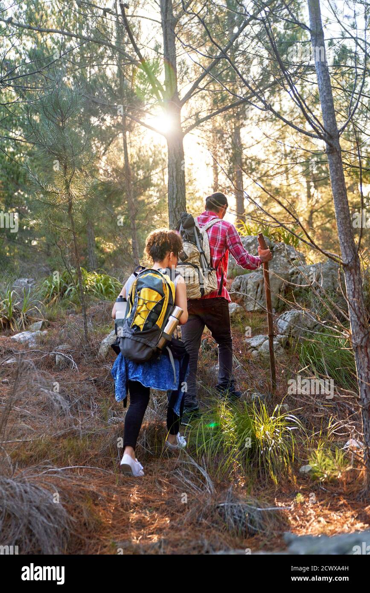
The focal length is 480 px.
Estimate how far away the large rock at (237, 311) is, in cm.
628.5
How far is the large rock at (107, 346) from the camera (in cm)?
571.9
